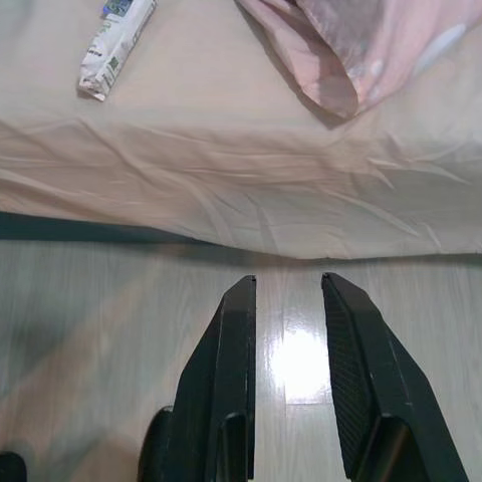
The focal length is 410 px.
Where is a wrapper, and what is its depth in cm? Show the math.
Location: (116, 45)
Endpoints: (96, 34), (130, 52)
Apparent size = sqrt((130 - 96)^2 + (52 - 34)^2) = 38 px
Real size ≈ 3.6 cm
Depth = focal length * real size / apparent size = 410 * 3.6 / 38 = 38.8 cm
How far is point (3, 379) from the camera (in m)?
0.66
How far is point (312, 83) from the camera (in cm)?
40.3
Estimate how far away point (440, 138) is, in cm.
42.1
